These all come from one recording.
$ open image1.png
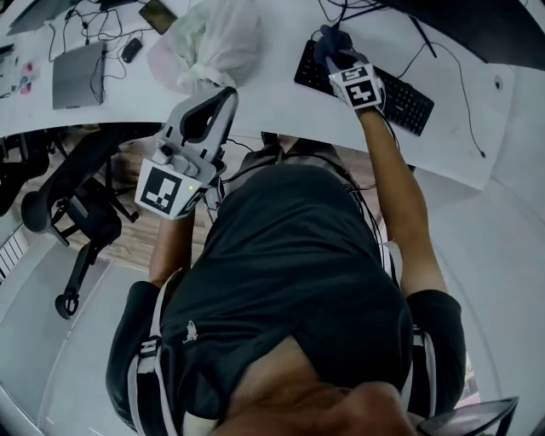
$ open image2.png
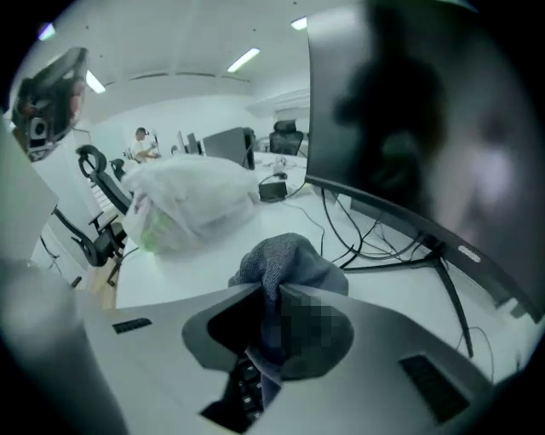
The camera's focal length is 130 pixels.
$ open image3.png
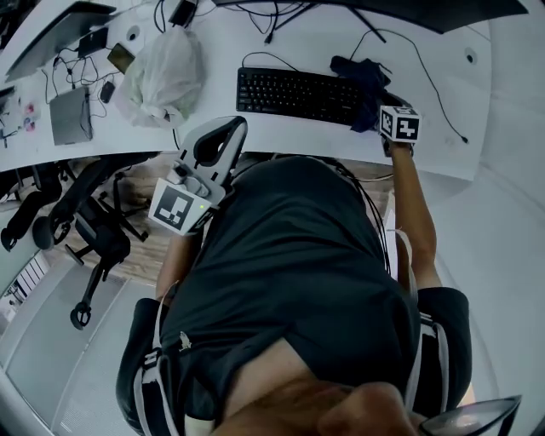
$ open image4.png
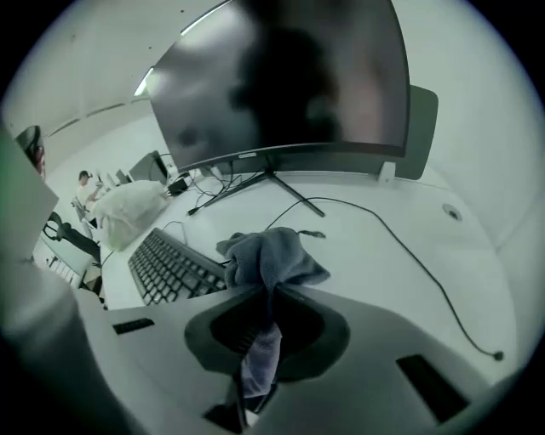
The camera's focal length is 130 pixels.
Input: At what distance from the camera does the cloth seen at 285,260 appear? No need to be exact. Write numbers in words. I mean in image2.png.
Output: ten centimetres
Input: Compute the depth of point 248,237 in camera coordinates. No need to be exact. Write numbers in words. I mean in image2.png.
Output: twenty-eight centimetres
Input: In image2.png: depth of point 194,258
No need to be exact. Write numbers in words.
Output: twenty-three centimetres
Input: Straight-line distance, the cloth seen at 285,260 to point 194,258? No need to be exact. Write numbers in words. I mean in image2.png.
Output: twenty-two centimetres
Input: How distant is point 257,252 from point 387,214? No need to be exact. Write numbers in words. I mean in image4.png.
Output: twenty-six centimetres
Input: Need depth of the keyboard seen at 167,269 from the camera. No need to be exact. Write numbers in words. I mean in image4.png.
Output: nineteen centimetres
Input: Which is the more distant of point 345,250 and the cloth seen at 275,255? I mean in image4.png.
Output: point 345,250
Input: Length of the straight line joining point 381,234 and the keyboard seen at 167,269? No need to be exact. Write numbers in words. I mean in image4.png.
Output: thirty-eight centimetres
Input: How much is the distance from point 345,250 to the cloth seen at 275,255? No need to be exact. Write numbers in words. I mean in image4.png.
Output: thirteen centimetres
